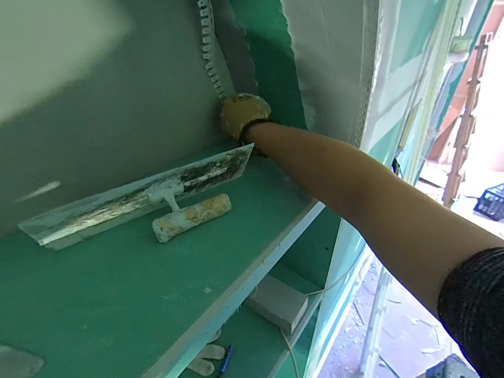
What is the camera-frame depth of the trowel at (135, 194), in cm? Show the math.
Edges: (25, 233), (248, 158)
Actual size parallel to the image plane ~ 32.4 cm
Size in pixels = sqrt((248 - 25)**2 + (233 - 158)**2) = 235 px
Focal length ~ 240 px
Distance = focal length * actual size / size in pixels = 240 * 32.4 / 235 = 33.1 cm
